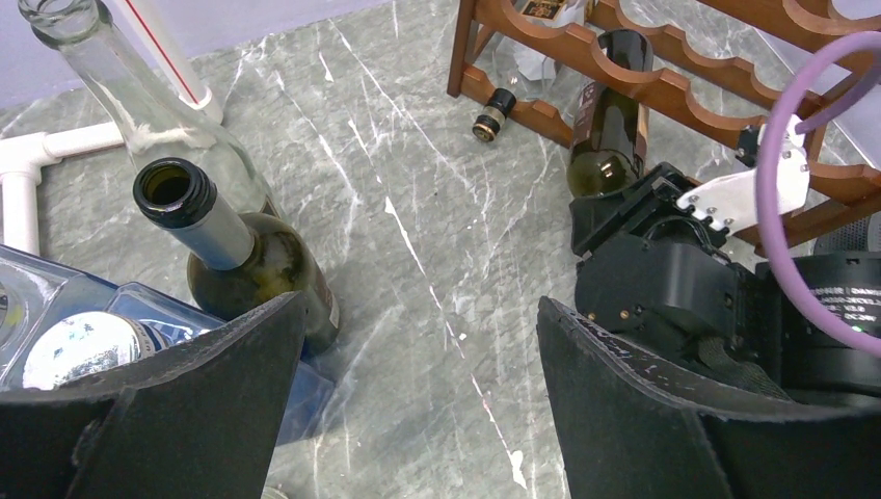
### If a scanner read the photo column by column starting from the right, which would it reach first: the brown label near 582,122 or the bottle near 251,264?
the brown label

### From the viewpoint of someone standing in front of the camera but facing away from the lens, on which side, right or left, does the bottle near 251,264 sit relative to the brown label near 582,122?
left

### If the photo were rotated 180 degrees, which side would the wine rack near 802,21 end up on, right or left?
left

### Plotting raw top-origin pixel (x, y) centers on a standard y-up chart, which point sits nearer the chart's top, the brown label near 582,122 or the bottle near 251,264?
the bottle

